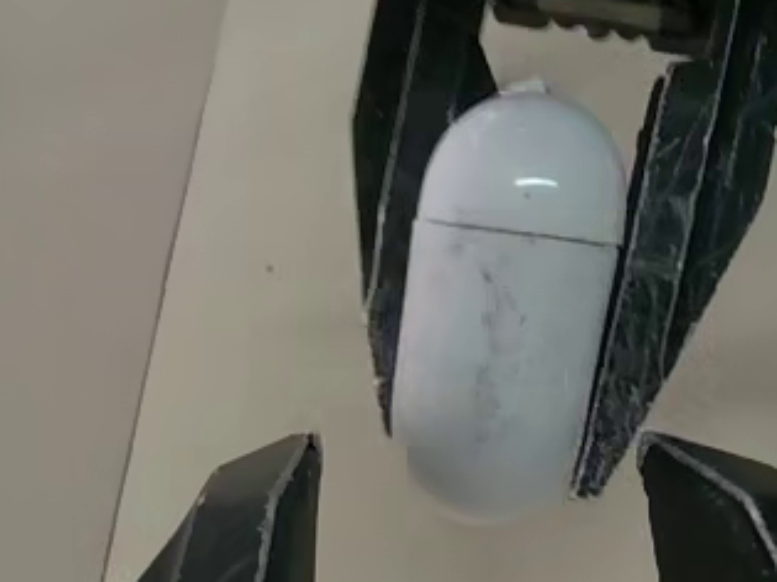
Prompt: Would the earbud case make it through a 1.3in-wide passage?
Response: Yes.

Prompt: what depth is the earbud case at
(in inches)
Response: I'd say 3.9in.

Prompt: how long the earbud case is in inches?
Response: 1.8in or so.

